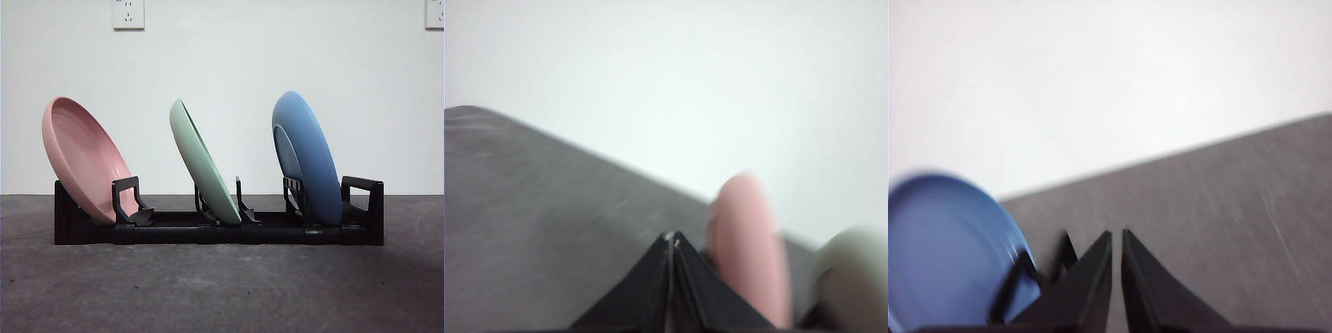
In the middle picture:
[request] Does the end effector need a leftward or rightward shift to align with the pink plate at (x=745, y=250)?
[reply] Right, as far as I can tell.
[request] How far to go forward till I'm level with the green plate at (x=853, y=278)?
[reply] About 16.2 cm.
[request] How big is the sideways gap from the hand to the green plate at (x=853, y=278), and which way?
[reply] Best guess: 18.8 cm right.
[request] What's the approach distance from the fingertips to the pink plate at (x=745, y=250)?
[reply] About 10.4 cm along the axis.
